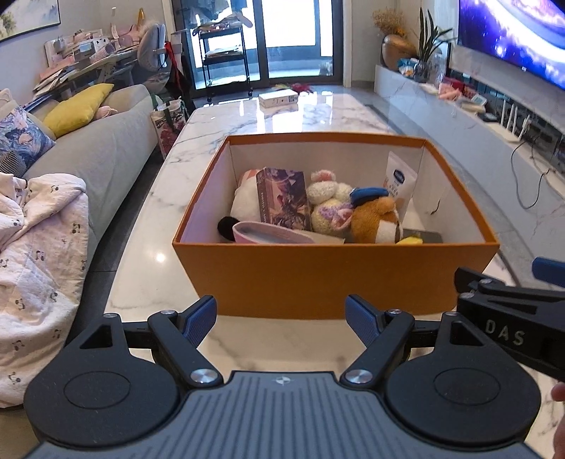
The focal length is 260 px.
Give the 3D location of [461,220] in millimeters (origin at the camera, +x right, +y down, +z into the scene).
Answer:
(186, -16, 220)

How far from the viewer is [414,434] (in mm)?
37

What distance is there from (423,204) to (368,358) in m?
0.302

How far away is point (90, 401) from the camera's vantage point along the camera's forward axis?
39 mm

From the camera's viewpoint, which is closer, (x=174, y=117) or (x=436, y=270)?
(x=436, y=270)

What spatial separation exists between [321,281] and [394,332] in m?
0.123

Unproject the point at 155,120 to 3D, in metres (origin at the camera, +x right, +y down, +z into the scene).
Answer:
(-0.618, -0.570, 1.086)

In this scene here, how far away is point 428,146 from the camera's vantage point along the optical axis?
0.283 metres

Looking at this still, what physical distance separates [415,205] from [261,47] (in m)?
2.739

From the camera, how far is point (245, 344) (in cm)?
23.1

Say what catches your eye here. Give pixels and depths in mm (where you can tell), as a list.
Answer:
- white blanket [35, 254]
- purple book [284, 200]: 273 mm
- blue cap [369, 195]: 241 mm
- white pouch [399, 180]: 257 mm
- orange box [328, 275]: 195 mm
- small white box [278, 98]: 686 mm

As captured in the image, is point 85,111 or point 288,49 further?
point 288,49

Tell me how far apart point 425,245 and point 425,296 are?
78 millimetres

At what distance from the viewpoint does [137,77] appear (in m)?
1.382

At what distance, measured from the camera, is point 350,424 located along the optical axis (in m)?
0.042

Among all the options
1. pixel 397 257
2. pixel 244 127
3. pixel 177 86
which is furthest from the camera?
pixel 177 86

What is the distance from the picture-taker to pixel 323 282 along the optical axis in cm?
20.2

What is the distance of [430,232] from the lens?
0.894 feet
